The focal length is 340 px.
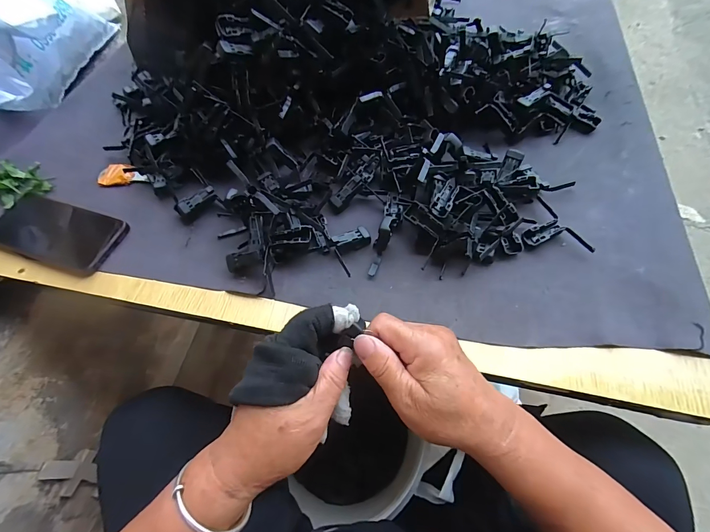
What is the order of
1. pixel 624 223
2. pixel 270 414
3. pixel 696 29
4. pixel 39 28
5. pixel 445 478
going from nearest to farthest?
pixel 270 414
pixel 624 223
pixel 445 478
pixel 39 28
pixel 696 29

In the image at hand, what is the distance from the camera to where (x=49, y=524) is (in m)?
0.565

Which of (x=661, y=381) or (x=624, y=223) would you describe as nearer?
(x=661, y=381)

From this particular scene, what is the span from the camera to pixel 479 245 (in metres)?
0.365

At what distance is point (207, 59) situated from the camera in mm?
410

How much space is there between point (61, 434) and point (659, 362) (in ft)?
2.708

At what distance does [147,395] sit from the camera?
0.429m

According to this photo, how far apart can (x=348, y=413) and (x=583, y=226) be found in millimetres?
333

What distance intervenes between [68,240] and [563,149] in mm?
865

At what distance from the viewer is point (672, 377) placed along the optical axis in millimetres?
298

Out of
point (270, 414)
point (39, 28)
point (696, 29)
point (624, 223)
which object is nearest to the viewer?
point (270, 414)

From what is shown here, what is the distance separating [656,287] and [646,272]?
0.69 inches

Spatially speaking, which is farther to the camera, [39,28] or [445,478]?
[39,28]

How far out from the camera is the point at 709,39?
4.253 feet

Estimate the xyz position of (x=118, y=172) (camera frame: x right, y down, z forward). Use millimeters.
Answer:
(-320, -127, 458)

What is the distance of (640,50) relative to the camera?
1253 mm

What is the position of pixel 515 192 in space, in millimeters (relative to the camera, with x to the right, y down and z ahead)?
(191, -88, 402)

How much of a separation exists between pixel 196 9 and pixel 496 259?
465mm

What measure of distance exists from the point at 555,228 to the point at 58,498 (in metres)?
0.863

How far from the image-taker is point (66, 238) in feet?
2.137

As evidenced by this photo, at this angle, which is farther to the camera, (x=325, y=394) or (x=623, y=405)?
(x=623, y=405)

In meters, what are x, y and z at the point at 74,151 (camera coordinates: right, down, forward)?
(-0.418, -0.171, 0.505)

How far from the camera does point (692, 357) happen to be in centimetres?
30.4
